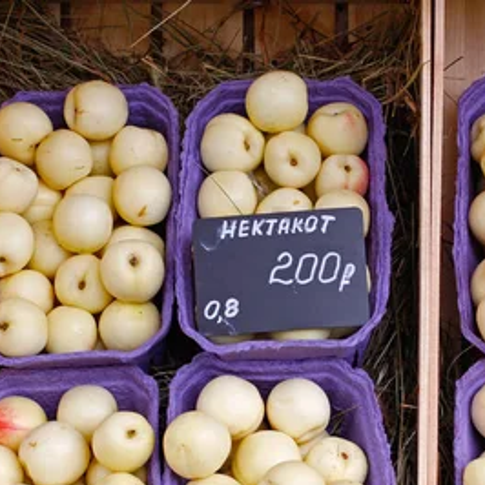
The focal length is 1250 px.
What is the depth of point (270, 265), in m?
2.090
